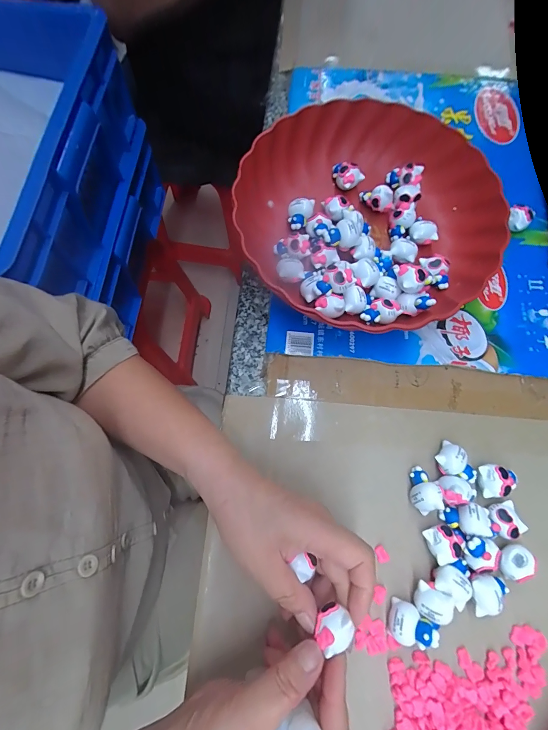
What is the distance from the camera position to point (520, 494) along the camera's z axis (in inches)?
11.32

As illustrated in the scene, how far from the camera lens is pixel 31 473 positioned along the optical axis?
18.2 cm

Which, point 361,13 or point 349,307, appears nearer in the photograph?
point 349,307

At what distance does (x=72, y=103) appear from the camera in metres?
0.374

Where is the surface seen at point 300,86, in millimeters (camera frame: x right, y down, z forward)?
(34, -359, 421)

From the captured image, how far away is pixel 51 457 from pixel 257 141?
319 mm

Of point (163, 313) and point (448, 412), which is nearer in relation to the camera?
point (448, 412)

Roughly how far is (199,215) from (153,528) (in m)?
1.175

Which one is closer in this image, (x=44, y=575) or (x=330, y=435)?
(x=44, y=575)

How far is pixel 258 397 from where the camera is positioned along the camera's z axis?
30.4 cm

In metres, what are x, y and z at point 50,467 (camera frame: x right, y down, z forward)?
(-0.132, 0.061, 0.193)

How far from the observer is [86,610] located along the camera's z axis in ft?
0.647

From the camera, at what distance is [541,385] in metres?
0.306

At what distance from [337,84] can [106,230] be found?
1.219 feet

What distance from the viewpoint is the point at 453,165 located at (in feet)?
1.101

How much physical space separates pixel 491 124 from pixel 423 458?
16.64 inches

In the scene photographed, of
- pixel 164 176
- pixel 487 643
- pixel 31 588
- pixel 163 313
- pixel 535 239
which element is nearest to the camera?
pixel 31 588

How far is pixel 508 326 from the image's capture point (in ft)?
1.059

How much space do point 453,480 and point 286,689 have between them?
0.184 m

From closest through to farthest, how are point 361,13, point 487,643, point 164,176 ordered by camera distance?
1. point 487,643
2. point 361,13
3. point 164,176

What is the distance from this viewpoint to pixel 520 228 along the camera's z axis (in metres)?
0.340

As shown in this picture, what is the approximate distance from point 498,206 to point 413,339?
142mm

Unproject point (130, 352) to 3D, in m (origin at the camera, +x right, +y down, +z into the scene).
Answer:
(-0.125, -0.011, 0.285)
